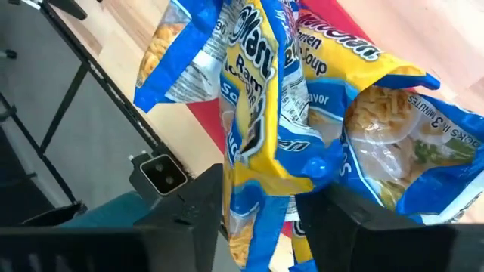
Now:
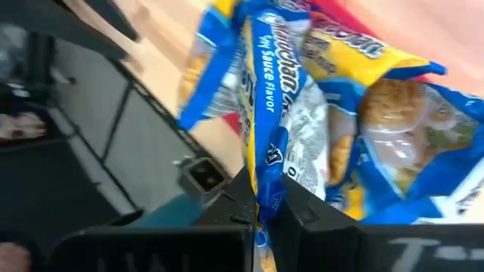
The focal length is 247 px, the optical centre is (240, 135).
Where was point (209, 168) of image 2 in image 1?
[169, 166]
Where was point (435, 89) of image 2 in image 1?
[428, 101]
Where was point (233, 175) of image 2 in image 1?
[195, 176]
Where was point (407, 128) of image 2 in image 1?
[393, 140]
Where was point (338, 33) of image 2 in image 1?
[330, 32]
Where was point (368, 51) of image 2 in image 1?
[364, 54]
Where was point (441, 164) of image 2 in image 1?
[431, 180]
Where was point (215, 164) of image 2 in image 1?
[176, 162]
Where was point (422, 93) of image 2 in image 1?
[413, 104]
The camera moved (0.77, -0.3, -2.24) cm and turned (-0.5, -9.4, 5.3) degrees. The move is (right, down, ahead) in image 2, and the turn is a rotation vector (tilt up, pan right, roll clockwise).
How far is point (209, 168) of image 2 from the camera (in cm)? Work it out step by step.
Match in image 1: (169, 166)
Lens distortion: small
Corrected for the turn = (169, 166) rotated by (0.5, 9.4, -5.3) degrees = (214, 167)
Disparity in x = 214 - 209 = 5 px, too small to triangulate
Depth ≈ 30.8 cm
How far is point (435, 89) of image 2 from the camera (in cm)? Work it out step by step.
Match in image 1: (428, 101)
Lens distortion: small
Corrected for the turn = (428, 101) rotated by (0.5, 9.4, -5.3) degrees = (497, 71)
Disparity in x = 497 - 435 = 62 px
Pixels from centre = 497 - 240 = 257 px
Depth = (focal length * move right - pixels from centre * move ahead) / disparity = (247 * 0.77 - 257 * (-2.24)) / 62 = (190.19 - (-575.68)) / 62 = 765.87 / 62 = 12.4 cm
